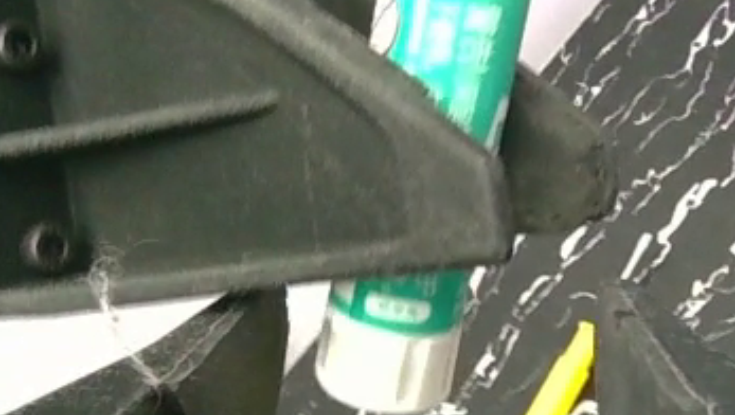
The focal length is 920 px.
Query: Estimate, in the real 3D scene, the distance from the surface at (373, 229) to the surface at (83, 87). Answer in cm.
Result: 5.4
Query: Can you estimate how far the surface at (85, 295) is from the surface at (257, 106) in cm?
Result: 3.8
Query: Where along the depth axis is the surface at (85, 295), counting from the camera in cm?
Result: 13.3
Query: Estimate the camera's range to the surface at (257, 106). Answer in cm.
Result: 12.0
